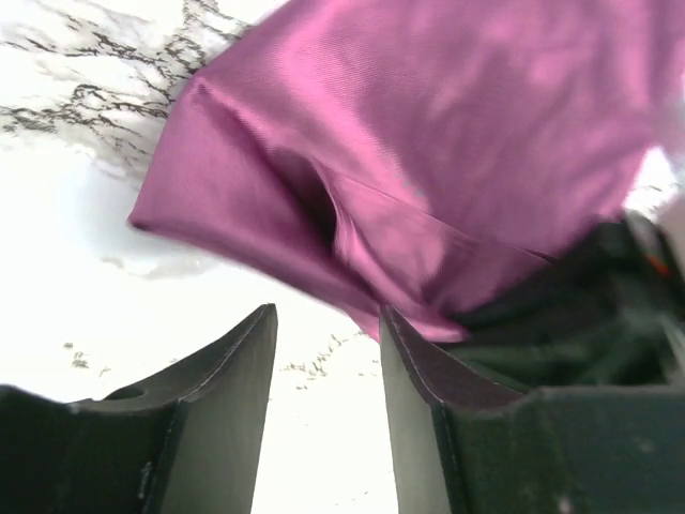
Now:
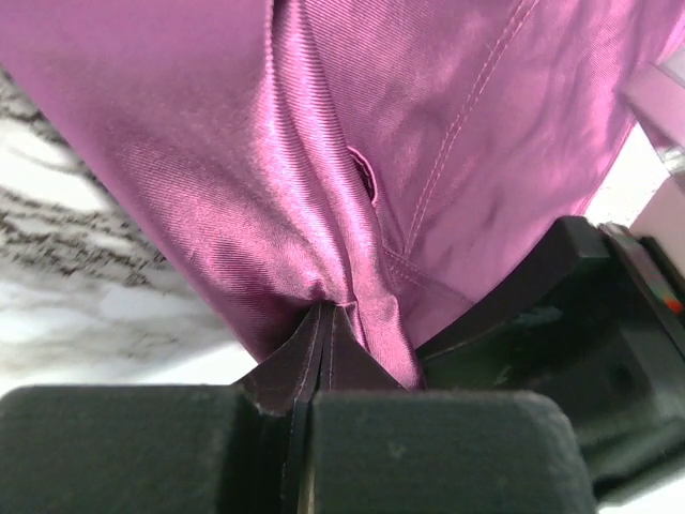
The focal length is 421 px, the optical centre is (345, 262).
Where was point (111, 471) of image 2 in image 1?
on the gripper
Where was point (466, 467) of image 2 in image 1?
on the gripper
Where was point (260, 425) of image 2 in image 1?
on the gripper
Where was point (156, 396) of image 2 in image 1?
on the gripper
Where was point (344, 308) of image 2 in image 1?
moved
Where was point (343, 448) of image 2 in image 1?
on the gripper
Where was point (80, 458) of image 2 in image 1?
on the gripper
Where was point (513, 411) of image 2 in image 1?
on the gripper
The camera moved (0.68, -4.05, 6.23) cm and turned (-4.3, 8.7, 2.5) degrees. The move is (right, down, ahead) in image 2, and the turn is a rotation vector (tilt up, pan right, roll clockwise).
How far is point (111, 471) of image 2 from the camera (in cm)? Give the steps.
Same point in image 1: it moves with the camera, so can't triangulate
Depth by eye ≈ 2.9 cm
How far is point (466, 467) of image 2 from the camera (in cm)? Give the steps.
Same point in image 1: it moves with the camera, so can't triangulate
Depth by eye ≈ 2.9 cm
